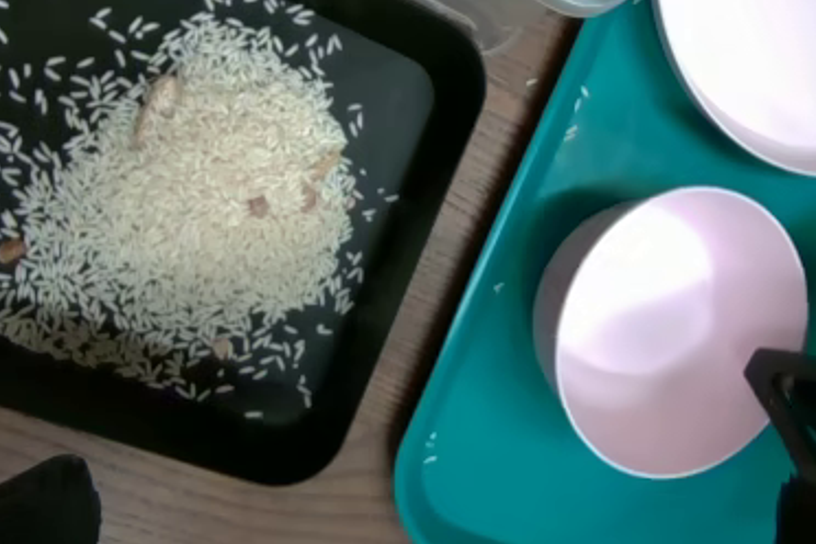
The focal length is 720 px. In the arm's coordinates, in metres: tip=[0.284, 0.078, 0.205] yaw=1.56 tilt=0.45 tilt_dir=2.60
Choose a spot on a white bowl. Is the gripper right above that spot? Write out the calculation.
White bowl: pixel (670, 292)
Spot straight below the gripper: (316, 287)
Offset right in the picture ≈ 0.158 m
Offset up in the picture ≈ -0.004 m
Picture right, in the arm's axes = (cos(yaw), sin(yaw)) = (cos(1.56), sin(1.56)) = (0.011, 1.000)
Picture up, in the arm's axes = (-sin(yaw), cos(yaw)) = (-1.000, 0.011)
Move = offset right * picture right + offset up * picture up = 0.158 * (0.011, 1.000) + (-0.004) * (-1.000, 0.011) = (0.006, 0.158) m
Target = tip + move = (0.284, 0.078) + (0.006, 0.158) = (0.290, 0.236) m
Distance to move = sqrt(0.006^2 + 0.158^2) = 0.158 m
Lined up (within 0.02 m)? 0.158 >= 0.02, so no
